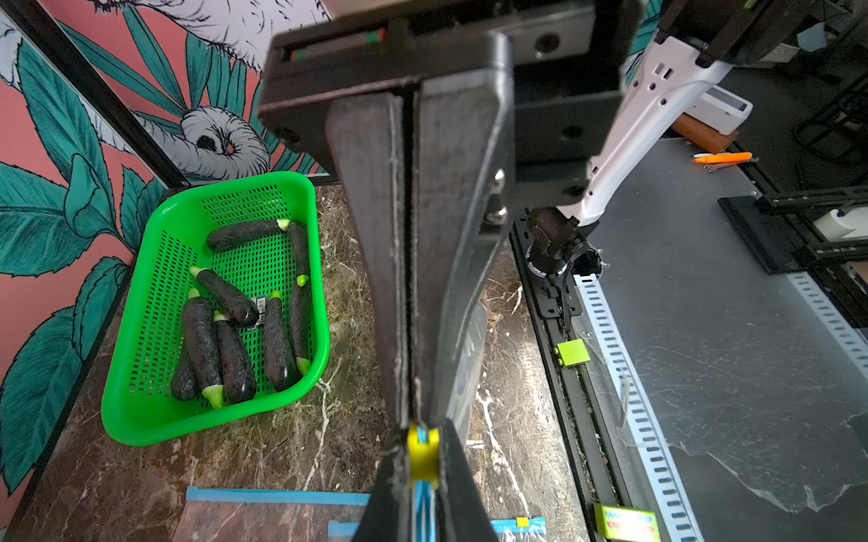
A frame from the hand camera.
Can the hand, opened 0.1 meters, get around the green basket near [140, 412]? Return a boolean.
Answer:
false
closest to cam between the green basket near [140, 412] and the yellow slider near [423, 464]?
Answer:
the yellow slider
